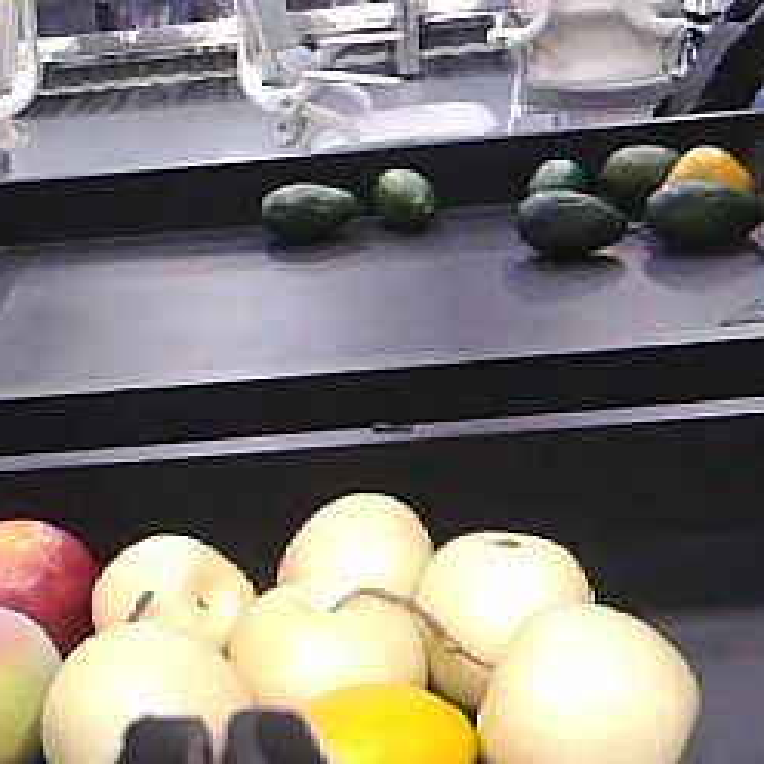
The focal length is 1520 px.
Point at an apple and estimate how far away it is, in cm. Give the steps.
Pixel: (140, 670)
Opposite edges: (40, 737), (231, 667)
Apparent size = sqrt((231 - 40)^2 + (737 - 667)^2) = 203 px
Actual size: about 8.0 cm
Depth = focal length * actual size / apparent size = 1520 * 8.0 / 203 = 59.9 cm
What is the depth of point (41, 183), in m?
1.600
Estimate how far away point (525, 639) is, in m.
0.595
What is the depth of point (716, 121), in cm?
152.5
